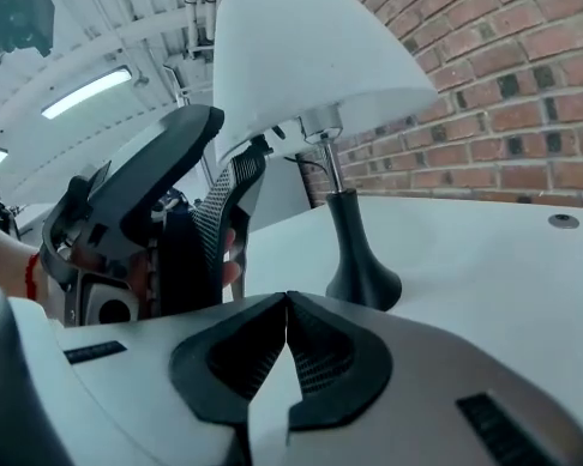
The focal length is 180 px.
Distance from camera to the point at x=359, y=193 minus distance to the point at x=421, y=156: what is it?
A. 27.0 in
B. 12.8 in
B. 12.8 in
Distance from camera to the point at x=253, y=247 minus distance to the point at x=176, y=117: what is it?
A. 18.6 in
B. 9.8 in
A. 18.6 in
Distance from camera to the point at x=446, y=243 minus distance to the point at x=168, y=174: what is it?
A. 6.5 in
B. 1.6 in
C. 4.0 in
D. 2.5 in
A. 6.5 in
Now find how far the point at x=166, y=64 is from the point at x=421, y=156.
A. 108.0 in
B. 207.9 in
A. 108.0 in
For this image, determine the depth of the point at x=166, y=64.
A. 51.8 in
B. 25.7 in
A. 51.8 in
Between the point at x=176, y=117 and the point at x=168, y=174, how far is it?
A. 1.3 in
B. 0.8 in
A. 1.3 in
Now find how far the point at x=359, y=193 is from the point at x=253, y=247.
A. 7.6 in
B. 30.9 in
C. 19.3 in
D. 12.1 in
C. 19.3 in
